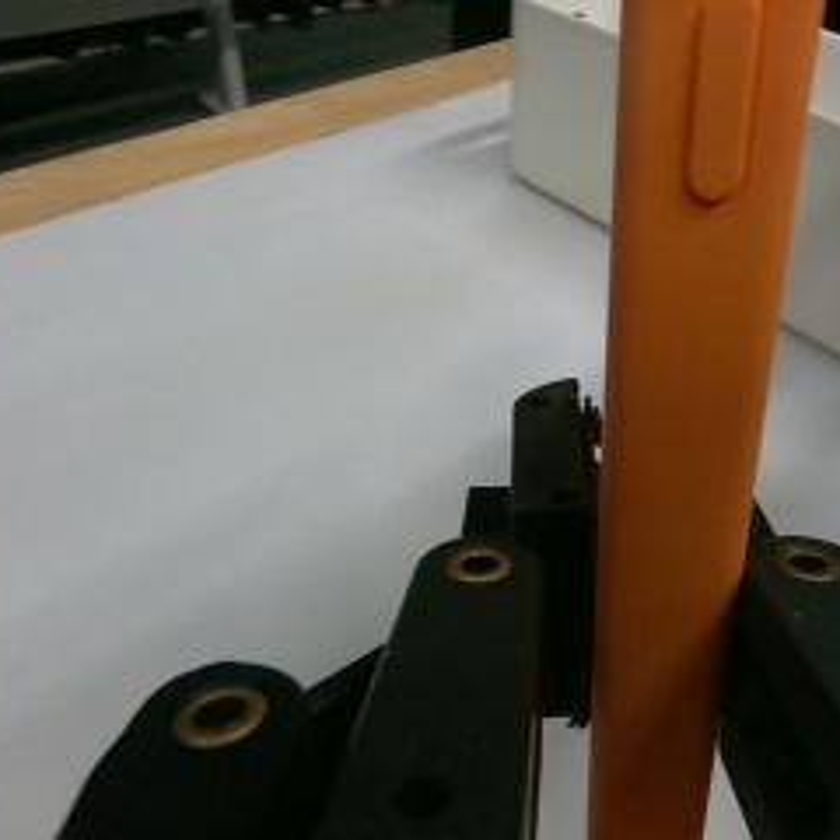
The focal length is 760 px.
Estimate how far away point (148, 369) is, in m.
0.288
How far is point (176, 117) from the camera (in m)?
1.770
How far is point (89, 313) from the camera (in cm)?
30.9
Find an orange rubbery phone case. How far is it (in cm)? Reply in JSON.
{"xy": [715, 54], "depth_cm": 5.4}
